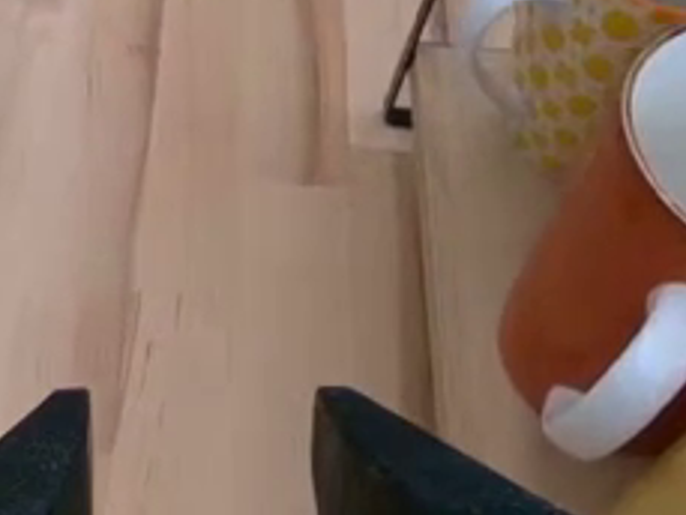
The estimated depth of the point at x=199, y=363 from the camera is 15.3 inches.
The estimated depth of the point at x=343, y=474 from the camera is 3.8 inches.
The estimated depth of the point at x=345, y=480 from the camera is 3.8 inches.
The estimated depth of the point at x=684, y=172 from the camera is 10.6 inches.
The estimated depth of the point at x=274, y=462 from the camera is 14.7 inches.
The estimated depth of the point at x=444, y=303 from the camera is 14.9 inches.
